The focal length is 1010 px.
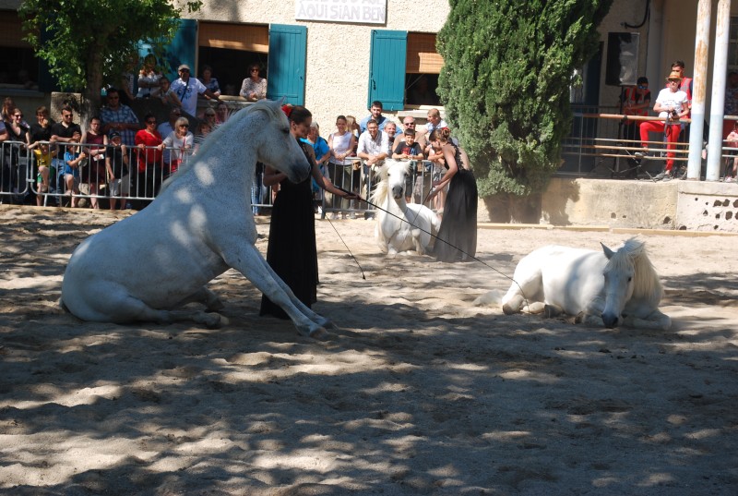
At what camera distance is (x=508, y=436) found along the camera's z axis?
5445 mm

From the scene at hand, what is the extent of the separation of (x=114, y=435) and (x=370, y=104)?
1566 centimetres

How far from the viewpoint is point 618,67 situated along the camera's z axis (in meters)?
19.2

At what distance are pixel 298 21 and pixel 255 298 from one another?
38.6 feet

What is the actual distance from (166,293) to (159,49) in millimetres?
11117

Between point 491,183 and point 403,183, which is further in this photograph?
point 491,183

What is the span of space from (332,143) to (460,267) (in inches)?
228

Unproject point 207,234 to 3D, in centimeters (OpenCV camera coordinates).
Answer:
(-122, -10, 764)

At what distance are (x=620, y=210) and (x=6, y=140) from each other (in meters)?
10.3

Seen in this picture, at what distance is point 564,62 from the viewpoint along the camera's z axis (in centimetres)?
1722

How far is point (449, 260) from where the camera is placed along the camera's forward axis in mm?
12781

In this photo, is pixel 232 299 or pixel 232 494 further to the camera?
pixel 232 299

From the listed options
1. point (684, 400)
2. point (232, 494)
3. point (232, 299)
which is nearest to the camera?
point (232, 494)

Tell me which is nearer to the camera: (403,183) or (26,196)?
(403,183)

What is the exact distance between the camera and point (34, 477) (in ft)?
15.1

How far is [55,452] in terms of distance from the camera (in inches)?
195

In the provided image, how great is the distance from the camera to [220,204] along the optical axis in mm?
7758

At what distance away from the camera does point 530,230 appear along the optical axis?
16.2m

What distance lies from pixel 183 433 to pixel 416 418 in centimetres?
131

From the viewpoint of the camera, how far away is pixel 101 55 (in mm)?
17250

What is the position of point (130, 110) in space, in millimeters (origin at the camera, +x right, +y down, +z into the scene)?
(-4049, -2334, 17172)

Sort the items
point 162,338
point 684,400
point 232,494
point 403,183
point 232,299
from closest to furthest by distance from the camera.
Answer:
point 232,494
point 684,400
point 162,338
point 232,299
point 403,183

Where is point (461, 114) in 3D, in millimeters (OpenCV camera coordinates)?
(1638, -2364, 17875)
